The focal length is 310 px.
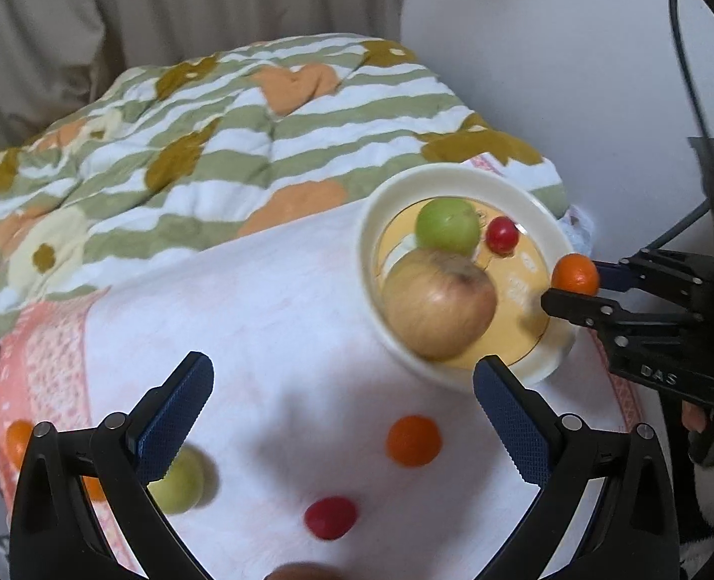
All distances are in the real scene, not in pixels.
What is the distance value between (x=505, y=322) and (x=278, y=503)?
21.6 cm

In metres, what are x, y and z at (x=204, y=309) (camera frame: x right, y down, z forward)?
(-0.120, 0.017, 0.224)

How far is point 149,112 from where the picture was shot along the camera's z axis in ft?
2.000

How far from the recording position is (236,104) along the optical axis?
0.538 meters

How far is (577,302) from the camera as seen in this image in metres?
0.147

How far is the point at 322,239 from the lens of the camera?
25.9 cm

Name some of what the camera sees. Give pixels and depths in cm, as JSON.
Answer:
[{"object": "red fruit", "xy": [331, 516], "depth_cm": 15.2}, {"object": "white cloth", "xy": [267, 302], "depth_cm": 23.0}, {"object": "plate", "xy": [378, 211], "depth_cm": 23.8}, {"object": "striped quilt", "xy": [247, 126], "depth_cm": 52.1}, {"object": "orange fruit", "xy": [413, 440], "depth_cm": 16.9}, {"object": "green fruit", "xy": [182, 482], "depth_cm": 13.8}]

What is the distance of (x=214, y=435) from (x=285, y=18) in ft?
4.347

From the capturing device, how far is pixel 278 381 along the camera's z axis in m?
0.206

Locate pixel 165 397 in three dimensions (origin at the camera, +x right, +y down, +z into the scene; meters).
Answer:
(-0.055, 0.033, 0.074)

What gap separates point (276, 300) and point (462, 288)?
5.42 inches

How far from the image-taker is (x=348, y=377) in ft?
0.691

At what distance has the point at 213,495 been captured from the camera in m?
0.166

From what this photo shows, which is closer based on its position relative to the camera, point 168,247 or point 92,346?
point 92,346

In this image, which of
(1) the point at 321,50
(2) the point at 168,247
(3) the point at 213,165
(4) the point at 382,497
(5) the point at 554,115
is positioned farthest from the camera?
(1) the point at 321,50

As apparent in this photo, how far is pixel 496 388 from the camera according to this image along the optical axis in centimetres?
9.2

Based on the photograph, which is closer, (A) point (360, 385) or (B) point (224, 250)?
(A) point (360, 385)

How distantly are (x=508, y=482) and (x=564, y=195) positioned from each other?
18.89 inches
